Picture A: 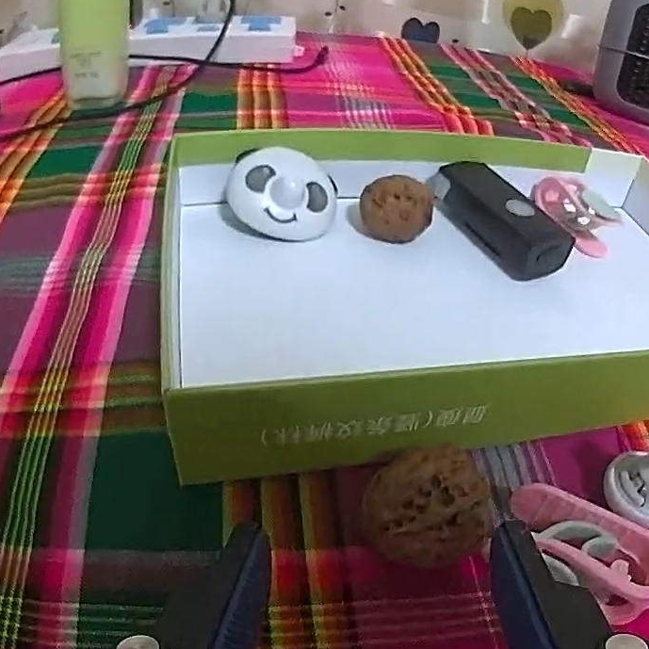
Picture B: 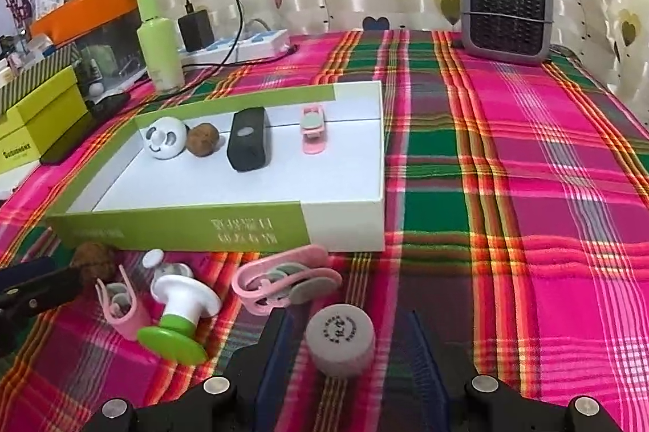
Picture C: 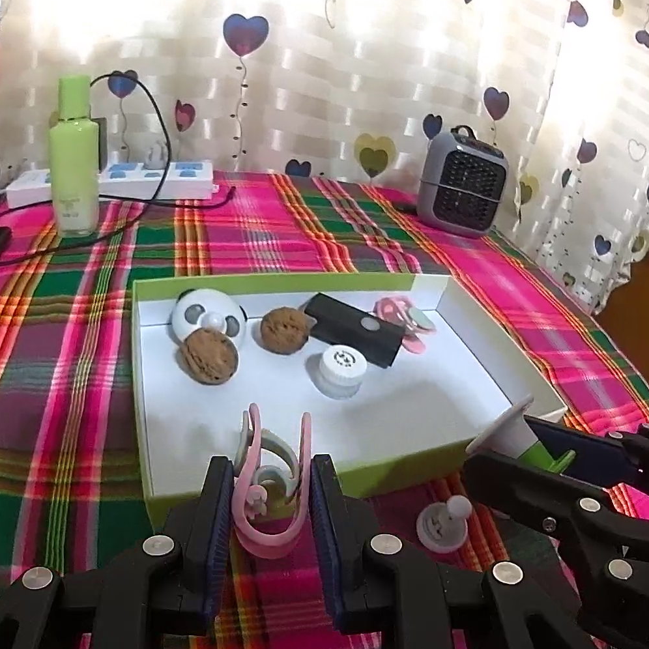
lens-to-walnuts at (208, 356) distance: 206 millimetres
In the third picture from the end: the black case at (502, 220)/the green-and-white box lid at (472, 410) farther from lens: The black case
